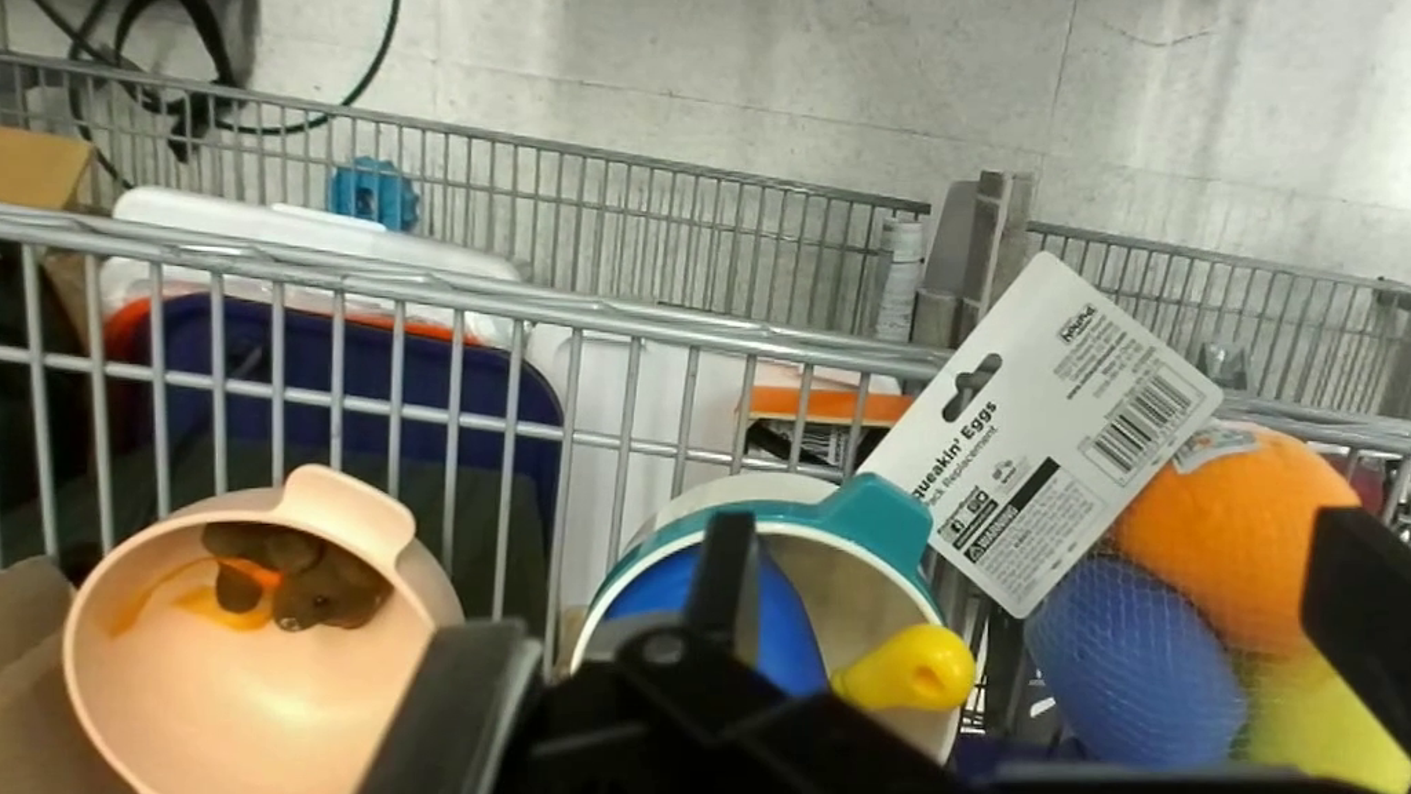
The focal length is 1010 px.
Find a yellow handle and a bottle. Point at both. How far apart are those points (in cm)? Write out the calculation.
Yellow handle: at (914, 667), depth ≈ 30.7 cm
Bottle: at (791, 622), depth ≈ 32.2 cm
Gap across the image ≈ 4.0 cm
Depth gap = 32.2 - 30.7 = 1.5 cm
Total distance = √(gap across the image² + depth gap²) = √(4.0² + 1.5²) = 4.3 cm
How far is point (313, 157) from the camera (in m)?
0.99
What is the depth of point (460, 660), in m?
0.11
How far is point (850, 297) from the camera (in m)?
0.99
